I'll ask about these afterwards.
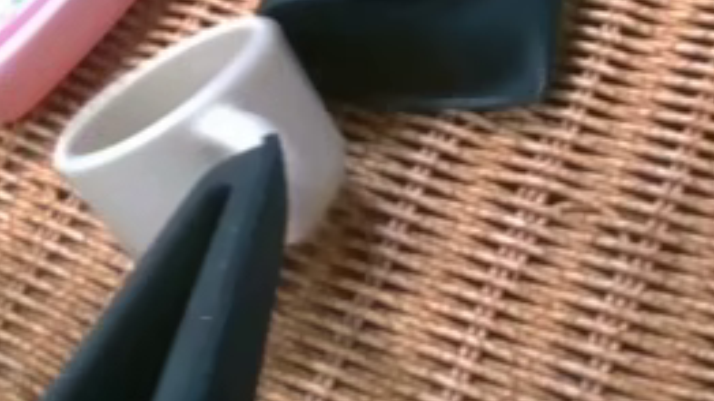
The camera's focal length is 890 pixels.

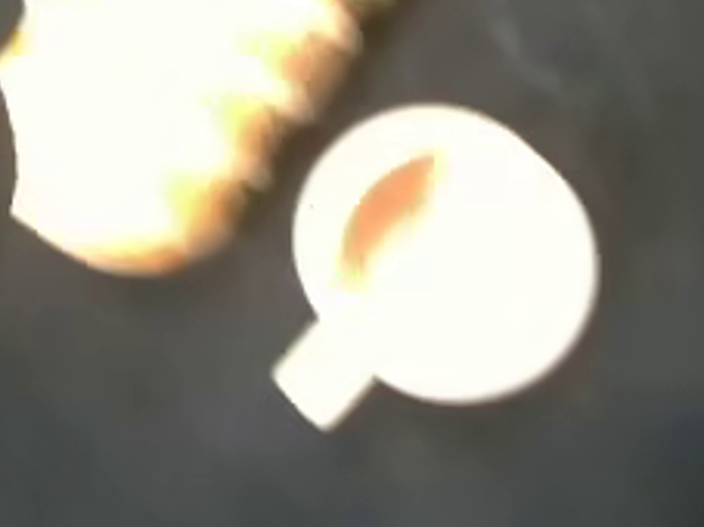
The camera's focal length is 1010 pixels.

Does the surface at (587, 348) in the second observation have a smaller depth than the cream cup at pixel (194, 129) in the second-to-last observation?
Nope
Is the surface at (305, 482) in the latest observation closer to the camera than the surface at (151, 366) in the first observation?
Nope
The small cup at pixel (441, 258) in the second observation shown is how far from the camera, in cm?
Around 22.9 centimetres
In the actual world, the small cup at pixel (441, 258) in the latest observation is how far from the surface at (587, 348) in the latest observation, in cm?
Around 4.3 centimetres
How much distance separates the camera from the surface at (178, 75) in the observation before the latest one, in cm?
Around 21.9 centimetres
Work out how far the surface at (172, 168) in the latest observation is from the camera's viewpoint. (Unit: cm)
Around 21.8 centimetres
